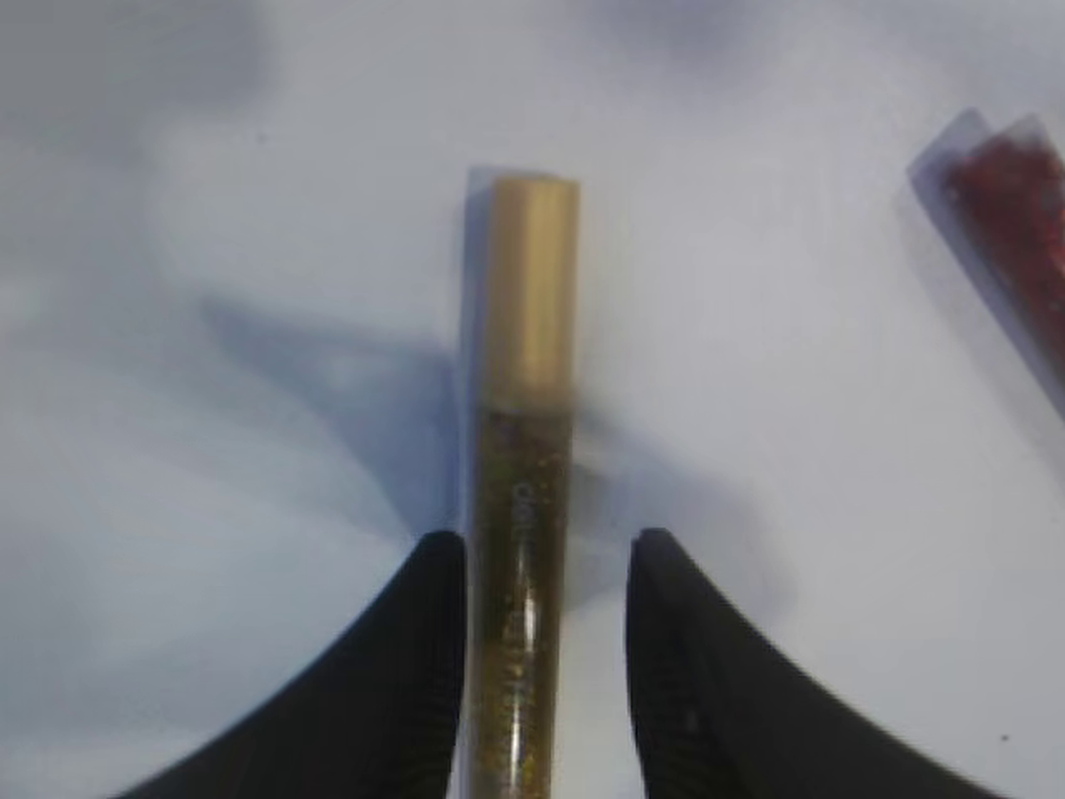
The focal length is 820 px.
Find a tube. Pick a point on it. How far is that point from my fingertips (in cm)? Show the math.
Where the fingertips would meet: pixel (548, 588), depth ≈ 12.0 cm
Tube: pixel (525, 431), depth ≈ 11.4 cm
Ahead = object depth - fingertip depth = 11.4 - 12.0 = -0.6 cm
Right of the fingertips ≈ -0.3 cm
Down from the fingertips ≈ -2.3 cm
Straight-line distance = √(ahead² + right² + down²) = √((-0.6)² + (-0.3)² + (-2.3)²) = 2.4 cm
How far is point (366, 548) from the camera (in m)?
0.128
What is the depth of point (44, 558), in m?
0.124
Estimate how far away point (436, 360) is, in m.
0.121
